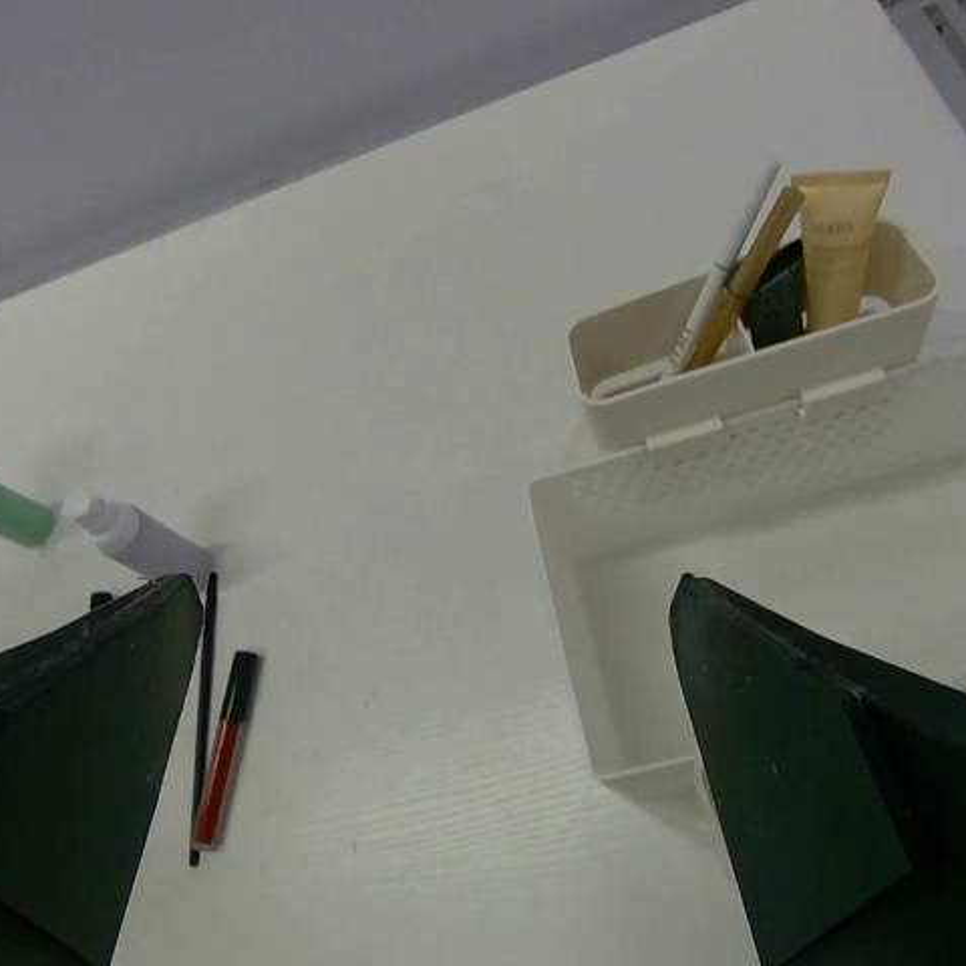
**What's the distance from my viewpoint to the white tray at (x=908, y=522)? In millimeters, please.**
359 mm.

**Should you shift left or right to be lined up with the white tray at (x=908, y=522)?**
Right.

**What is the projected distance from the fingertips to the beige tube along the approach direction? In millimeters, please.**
161 mm.

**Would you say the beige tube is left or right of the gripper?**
Right.

